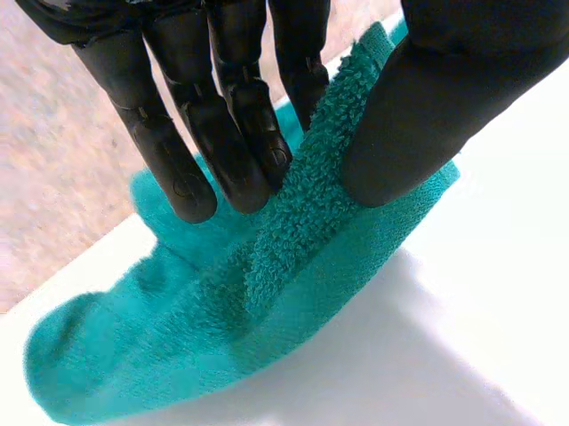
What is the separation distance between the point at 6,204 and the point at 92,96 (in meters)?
0.19

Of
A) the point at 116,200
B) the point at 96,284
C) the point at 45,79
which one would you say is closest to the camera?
the point at 96,284

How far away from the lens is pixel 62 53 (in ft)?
1.49

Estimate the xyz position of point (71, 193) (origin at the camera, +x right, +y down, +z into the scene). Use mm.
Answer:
(-308, -33, 500)

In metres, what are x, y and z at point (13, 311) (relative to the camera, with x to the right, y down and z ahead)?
(-0.387, 0.136, 0.492)

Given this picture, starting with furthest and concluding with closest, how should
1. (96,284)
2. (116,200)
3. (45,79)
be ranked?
1. (116,200)
2. (45,79)
3. (96,284)

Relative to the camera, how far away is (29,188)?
476 mm

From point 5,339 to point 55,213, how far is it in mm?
173

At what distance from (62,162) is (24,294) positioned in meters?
0.20

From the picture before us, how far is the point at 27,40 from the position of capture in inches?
17.12

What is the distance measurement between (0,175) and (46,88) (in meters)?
0.13

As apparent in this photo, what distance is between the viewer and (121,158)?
516 millimetres

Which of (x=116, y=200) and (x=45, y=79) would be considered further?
(x=116, y=200)

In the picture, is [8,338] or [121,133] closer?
[8,338]

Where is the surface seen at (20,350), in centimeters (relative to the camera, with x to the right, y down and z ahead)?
(-28.1, 14.3, 36.7)

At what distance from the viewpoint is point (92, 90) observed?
0.48 meters

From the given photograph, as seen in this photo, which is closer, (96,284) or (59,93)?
(96,284)

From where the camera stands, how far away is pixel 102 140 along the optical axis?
500mm

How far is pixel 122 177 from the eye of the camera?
523 mm

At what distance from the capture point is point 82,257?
0.51 m

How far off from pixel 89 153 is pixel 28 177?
82 mm

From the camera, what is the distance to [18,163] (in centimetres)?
46.3

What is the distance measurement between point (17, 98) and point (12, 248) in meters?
0.20
